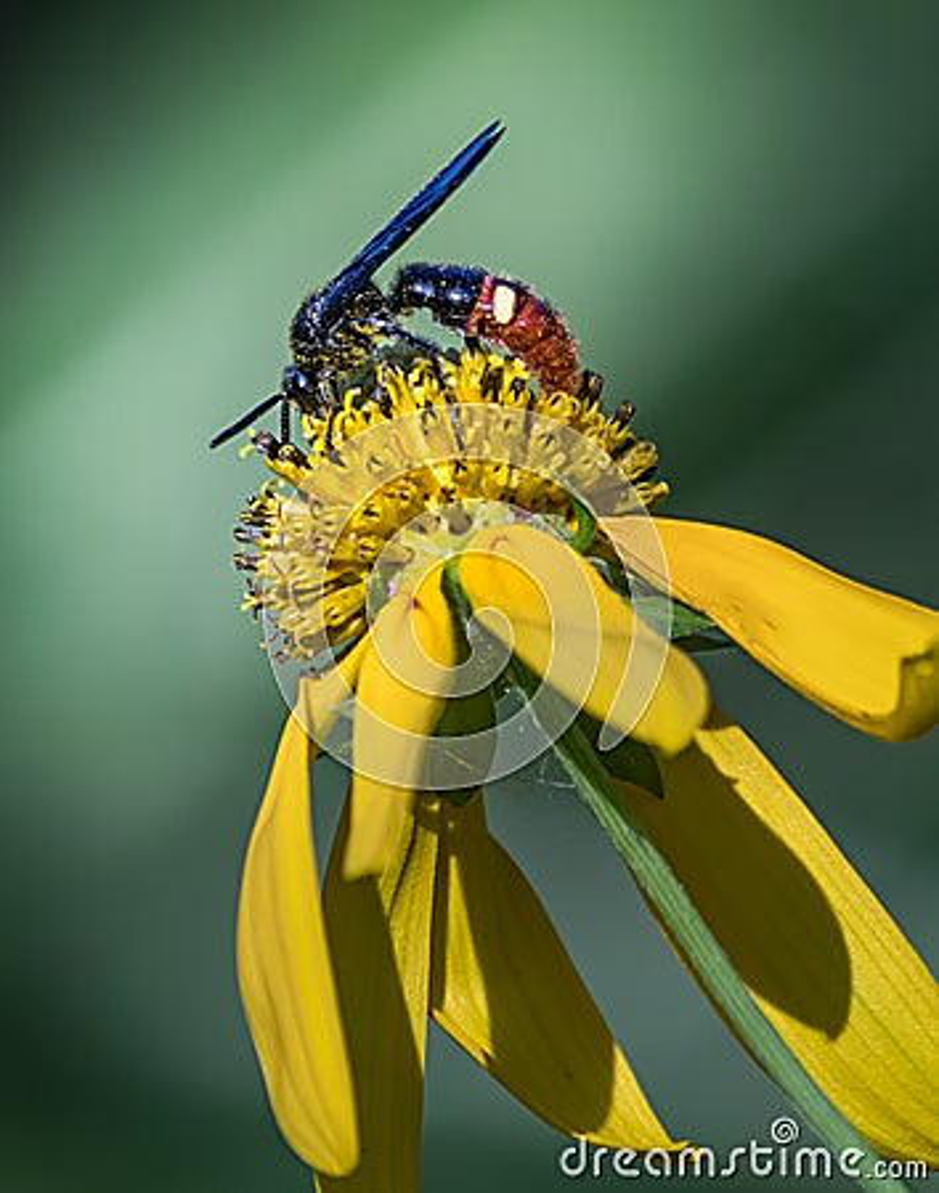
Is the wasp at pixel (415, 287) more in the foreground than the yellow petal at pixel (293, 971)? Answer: No
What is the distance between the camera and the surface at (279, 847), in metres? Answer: 0.163 metres
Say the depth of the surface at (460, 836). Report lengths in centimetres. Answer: 18.9 centimetres
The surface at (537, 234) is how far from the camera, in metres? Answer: 0.275 metres
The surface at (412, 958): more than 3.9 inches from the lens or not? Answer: Yes
